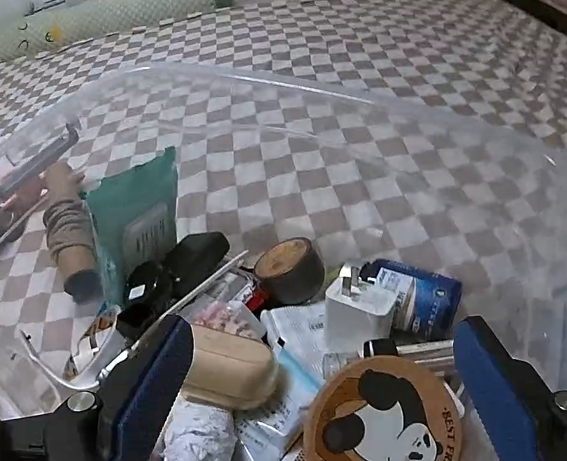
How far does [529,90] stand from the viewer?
61.0 centimetres

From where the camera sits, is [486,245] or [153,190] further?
[486,245]

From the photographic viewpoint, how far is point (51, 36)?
0.917 metres

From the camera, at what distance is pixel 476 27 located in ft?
2.666

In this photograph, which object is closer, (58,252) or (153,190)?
(153,190)

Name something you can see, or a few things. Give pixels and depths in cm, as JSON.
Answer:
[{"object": "teal wipes pack", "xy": [137, 224], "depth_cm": 32.4}, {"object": "white charger", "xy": [359, 310], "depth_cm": 24.5}, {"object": "blue can", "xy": [427, 291], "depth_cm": 25.9}, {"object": "round panda coaster", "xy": [383, 437], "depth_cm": 18.7}]

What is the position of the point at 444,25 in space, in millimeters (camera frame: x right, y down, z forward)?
(388, -507, 820)

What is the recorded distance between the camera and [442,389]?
0.205 meters

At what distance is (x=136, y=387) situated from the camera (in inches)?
3.05

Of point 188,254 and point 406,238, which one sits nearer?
point 188,254

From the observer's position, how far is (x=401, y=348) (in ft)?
0.796

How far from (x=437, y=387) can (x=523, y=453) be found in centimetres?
15.9

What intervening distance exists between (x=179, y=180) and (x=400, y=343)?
1.177ft

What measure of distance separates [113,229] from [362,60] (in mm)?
598

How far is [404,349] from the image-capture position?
0.791 feet

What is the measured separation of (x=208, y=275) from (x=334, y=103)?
187mm

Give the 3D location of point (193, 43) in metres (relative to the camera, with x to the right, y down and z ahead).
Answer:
(-0.220, -0.434, 0.835)

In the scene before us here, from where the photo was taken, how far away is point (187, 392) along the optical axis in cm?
22.7
